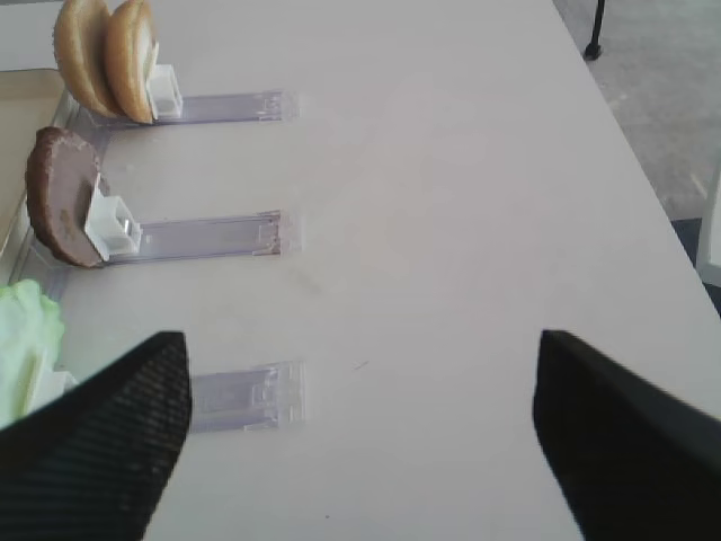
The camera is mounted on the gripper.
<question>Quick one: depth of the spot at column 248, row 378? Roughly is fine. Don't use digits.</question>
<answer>thirty-one centimetres</answer>
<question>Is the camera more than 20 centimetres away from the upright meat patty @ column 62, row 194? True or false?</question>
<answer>true</answer>
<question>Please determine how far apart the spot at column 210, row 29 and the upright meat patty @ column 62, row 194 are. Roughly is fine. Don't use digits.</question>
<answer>twenty-nine centimetres</answer>
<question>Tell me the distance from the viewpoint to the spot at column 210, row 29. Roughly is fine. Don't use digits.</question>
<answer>fifty-three centimetres</answer>
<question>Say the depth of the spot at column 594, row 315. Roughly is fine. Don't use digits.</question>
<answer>thirty-four centimetres</answer>
